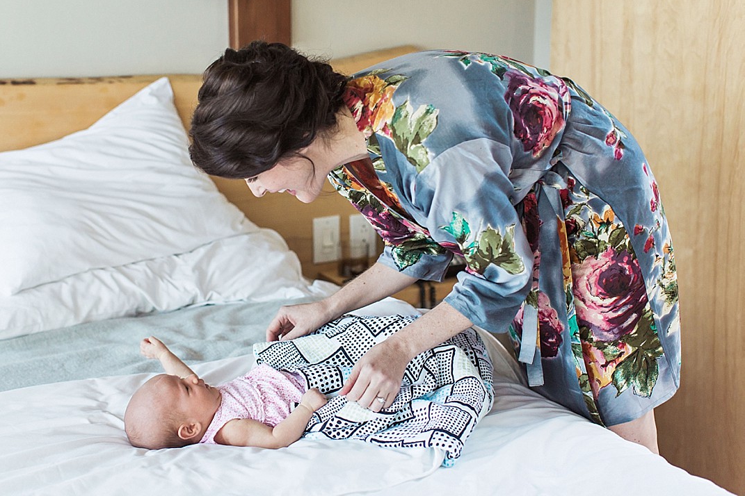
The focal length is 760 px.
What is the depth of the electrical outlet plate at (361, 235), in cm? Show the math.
Endpoints: (358, 213), (359, 257)
True size ≈ 15.3 cm
Apparent size = √((359 - 358)² + (257 - 213)²) = 44 px
Depth = focal length · true size / apparent size = 760 · 15.3 / 44 = 264.3 cm
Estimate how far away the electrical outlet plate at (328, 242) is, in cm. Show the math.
Endpoints: (326, 216), (327, 262)
True size ≈ 16.0 cm
Apparent size = √((327 - 326)² + (262 - 216)²) = 46 px
Depth = focal length · true size / apparent size = 760 · 16.0 / 46 = 264.3 cm
